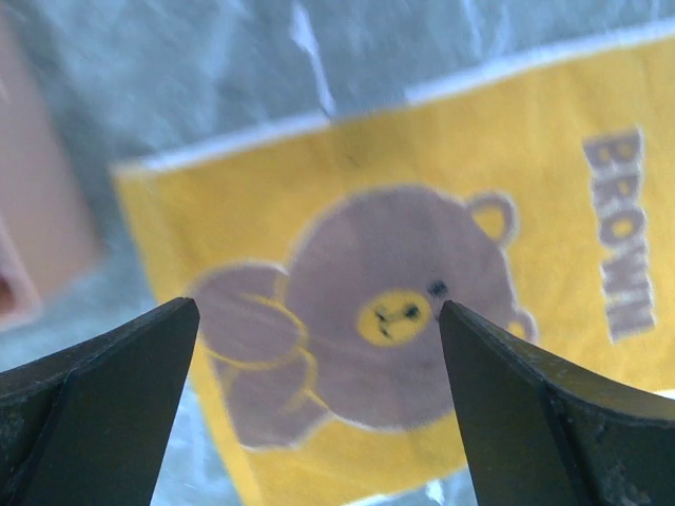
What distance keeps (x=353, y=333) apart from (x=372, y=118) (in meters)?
0.13

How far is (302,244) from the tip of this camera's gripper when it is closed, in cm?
11.4

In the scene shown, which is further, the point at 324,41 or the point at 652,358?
the point at 652,358

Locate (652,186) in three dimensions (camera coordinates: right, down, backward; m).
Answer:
(0.206, -0.044, -0.296)

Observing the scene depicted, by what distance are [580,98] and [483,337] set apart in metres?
0.23

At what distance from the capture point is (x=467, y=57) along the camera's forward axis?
0.846 ft

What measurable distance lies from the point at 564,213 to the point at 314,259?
16.0 centimetres

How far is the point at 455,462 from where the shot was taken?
0.31 meters

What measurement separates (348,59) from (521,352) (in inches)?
7.79

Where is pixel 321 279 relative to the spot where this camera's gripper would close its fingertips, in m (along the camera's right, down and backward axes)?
(-0.003, -0.003, -0.118)

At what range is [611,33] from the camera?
0.27 metres

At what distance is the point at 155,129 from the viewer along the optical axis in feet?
0.77

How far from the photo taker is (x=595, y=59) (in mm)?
272

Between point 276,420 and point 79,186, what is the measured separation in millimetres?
174

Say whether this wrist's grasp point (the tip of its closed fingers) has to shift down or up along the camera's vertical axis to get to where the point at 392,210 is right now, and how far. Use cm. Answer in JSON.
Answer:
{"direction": "up", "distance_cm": 4.3}

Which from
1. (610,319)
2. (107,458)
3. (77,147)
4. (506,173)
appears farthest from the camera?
(610,319)

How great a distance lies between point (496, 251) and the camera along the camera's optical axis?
28.2 centimetres

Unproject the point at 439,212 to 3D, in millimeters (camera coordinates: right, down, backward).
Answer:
(60, -24, -271)

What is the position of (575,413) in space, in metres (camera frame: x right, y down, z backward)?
(0.035, 0.024, -0.067)

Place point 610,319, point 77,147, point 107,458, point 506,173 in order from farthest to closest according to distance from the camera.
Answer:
point 610,319 > point 506,173 > point 77,147 > point 107,458

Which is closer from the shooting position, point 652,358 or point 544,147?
point 544,147

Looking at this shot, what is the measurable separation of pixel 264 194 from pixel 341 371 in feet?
0.39

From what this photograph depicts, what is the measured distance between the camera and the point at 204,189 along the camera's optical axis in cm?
24.5

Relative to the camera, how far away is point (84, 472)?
84mm

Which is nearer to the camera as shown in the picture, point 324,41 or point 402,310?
point 324,41

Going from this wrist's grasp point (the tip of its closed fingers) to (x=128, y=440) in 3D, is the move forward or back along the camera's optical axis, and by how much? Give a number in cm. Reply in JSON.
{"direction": "back", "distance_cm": 4.7}

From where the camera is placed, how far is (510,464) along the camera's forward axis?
9.1 cm
